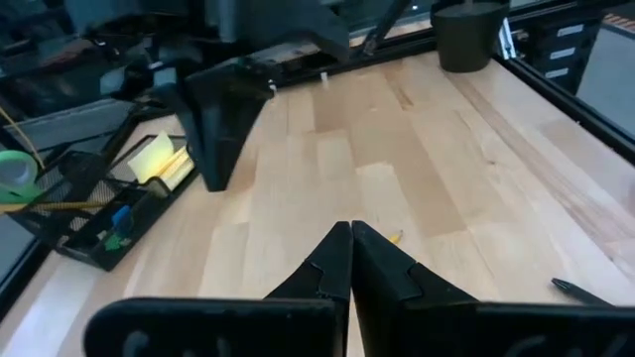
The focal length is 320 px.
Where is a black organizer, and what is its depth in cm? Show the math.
Pixel: (91, 232)
Endpoints: (52, 248), (153, 135)
Size in the image = sqrt((153 - 52)^2 + (248 - 135)^2) = 152 px
Physical size: about 21.0 cm
Depth = focal length * physical size / size in the image = 320 * 21.0 / 152 = 44.2 cm
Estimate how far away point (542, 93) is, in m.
0.47
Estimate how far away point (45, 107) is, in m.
3.13
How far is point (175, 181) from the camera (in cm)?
46.0
